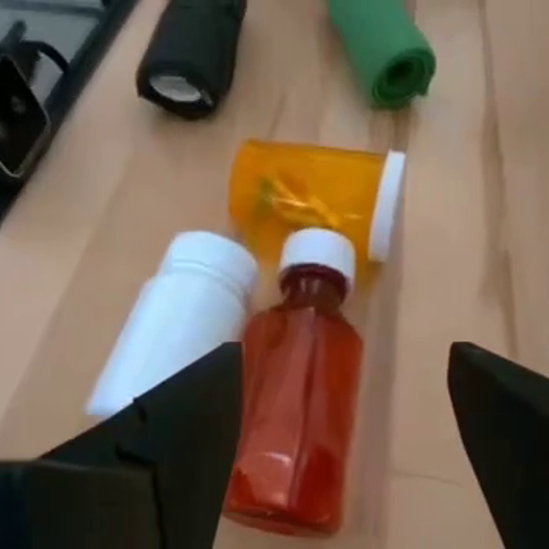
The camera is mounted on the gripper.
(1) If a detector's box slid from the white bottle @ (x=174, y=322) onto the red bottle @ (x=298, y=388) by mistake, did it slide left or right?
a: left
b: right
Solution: b
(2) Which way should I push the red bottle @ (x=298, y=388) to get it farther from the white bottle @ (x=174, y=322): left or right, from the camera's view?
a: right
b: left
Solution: a
